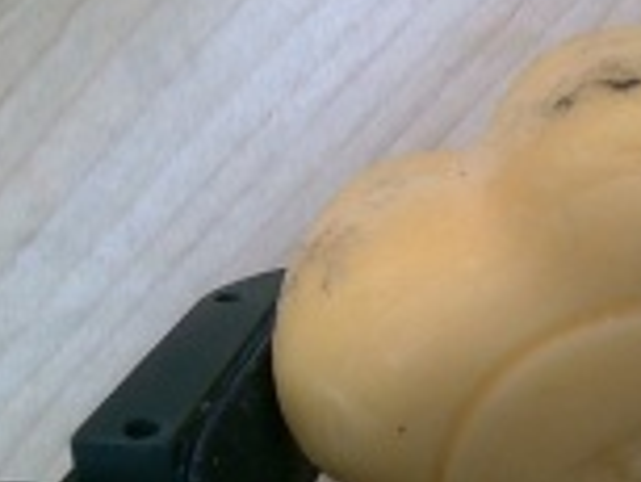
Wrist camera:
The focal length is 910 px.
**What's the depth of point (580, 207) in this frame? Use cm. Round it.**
roughly 6 cm

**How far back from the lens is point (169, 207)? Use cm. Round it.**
roughly 15 cm

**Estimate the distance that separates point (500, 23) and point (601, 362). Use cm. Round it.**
roughly 9 cm

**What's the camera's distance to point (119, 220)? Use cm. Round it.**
roughly 15 cm

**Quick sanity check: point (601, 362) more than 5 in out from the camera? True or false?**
false

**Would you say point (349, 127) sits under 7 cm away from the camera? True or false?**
false

